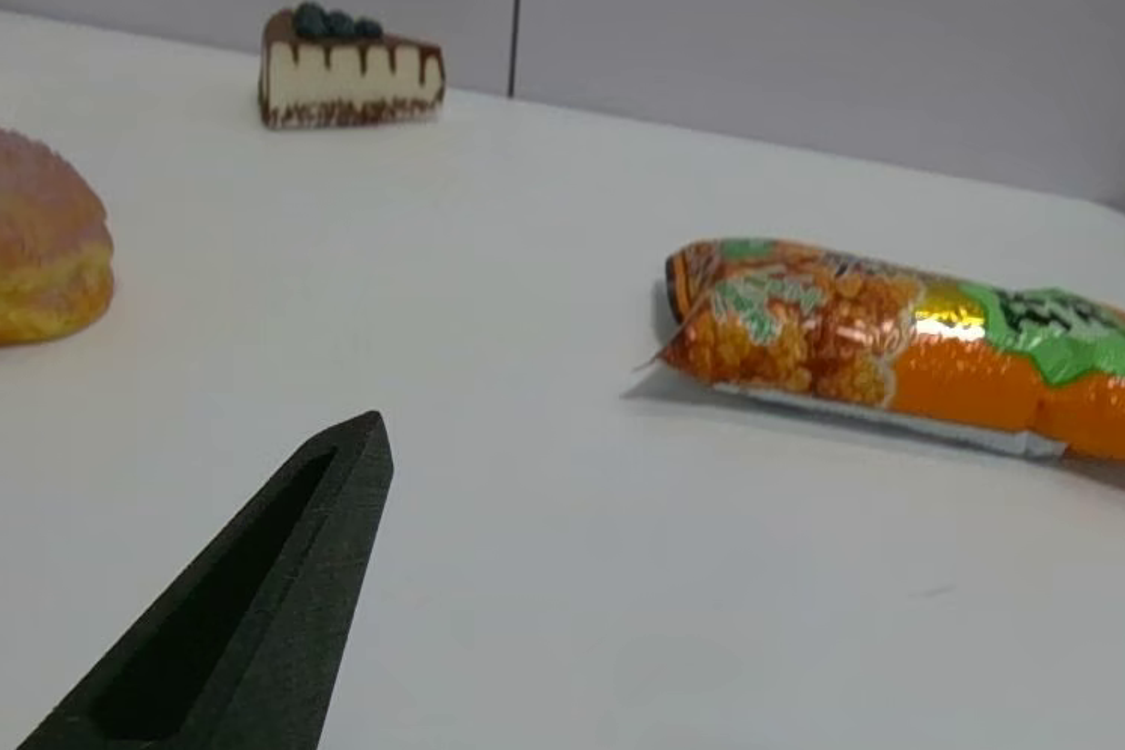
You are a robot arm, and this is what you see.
gripper opening for the cake slice: 0.052 meters
distance camera to the cake slice: 0.506 meters
longest side of the cake slice: 0.092 meters
